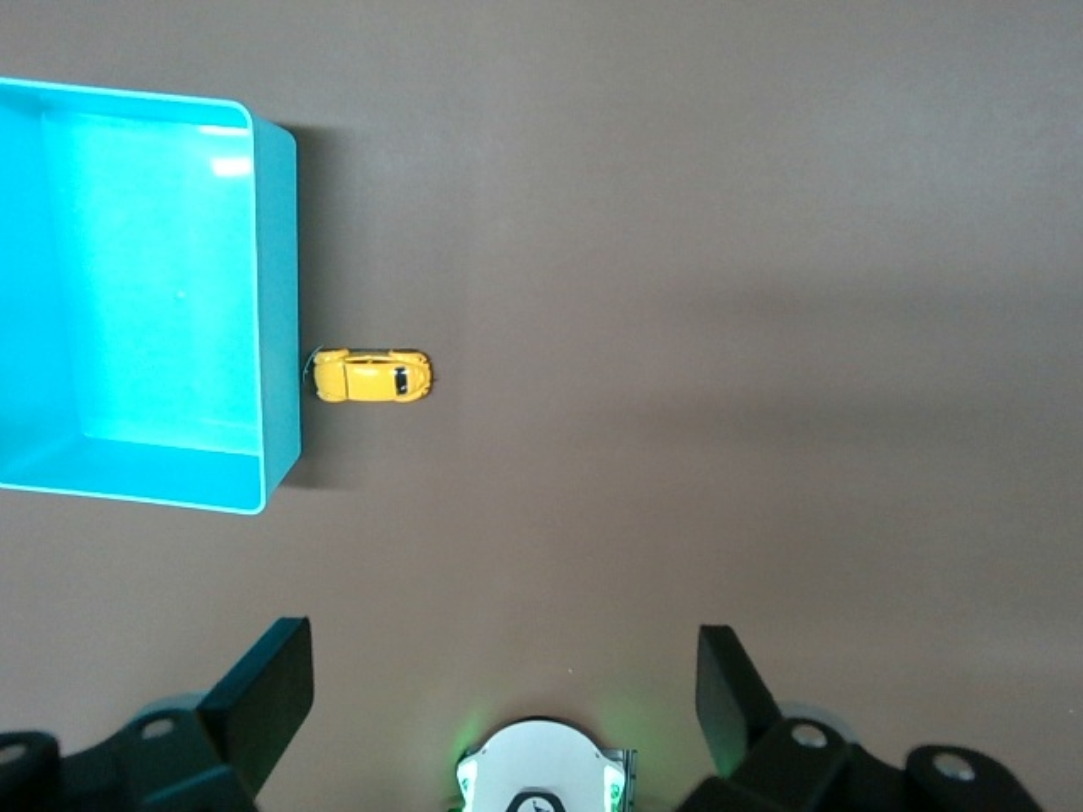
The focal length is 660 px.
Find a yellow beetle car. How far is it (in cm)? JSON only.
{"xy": [396, 376], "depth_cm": 59.6}
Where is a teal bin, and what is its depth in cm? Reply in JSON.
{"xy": [153, 381], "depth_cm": 63.0}
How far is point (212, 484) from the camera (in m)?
0.597
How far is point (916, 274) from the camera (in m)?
0.570
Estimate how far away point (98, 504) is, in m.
0.669
